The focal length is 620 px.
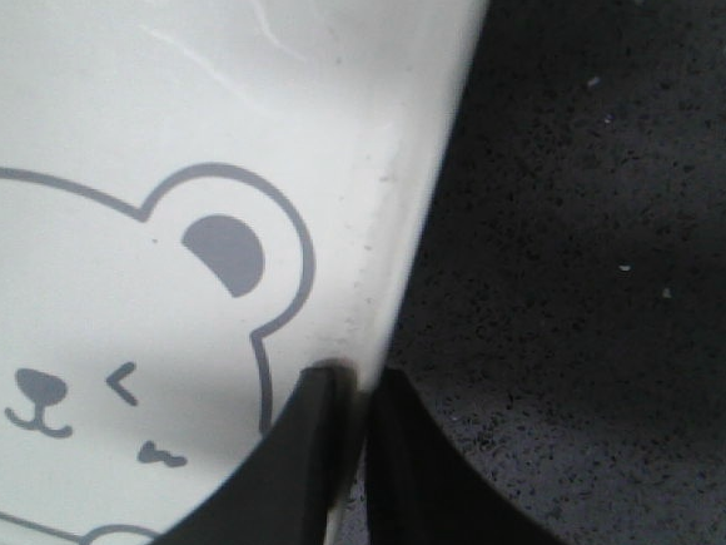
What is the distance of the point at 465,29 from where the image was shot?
0.134 metres

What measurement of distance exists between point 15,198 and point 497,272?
0.128 metres

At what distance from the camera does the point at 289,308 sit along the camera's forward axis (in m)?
0.127

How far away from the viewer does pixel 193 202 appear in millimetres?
122

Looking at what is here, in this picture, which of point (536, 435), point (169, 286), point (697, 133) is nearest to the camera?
point (169, 286)

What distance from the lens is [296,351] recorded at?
0.423ft

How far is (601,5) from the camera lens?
17.0 cm

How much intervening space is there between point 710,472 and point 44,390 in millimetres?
185

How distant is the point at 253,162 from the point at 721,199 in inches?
5.27

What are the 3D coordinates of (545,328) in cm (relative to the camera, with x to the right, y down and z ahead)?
(5.5, 1.7, 18.8)

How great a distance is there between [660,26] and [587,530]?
150mm

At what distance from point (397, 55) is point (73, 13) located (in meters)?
0.058

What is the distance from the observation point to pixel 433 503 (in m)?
0.074

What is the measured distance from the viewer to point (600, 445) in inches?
7.58

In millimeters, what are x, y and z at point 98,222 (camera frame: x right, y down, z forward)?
(-54, -10, 125)

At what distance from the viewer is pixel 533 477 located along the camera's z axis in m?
0.197

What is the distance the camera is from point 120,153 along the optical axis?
119mm

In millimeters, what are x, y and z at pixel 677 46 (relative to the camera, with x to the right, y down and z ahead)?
(86, -62, 170)

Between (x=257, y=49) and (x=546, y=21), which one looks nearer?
(x=257, y=49)

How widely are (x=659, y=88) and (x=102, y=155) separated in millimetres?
145

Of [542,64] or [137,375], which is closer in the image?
[137,375]

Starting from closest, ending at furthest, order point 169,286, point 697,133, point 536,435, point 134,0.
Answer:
point 134,0 < point 169,286 < point 697,133 < point 536,435

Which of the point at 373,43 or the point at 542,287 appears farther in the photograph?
the point at 542,287
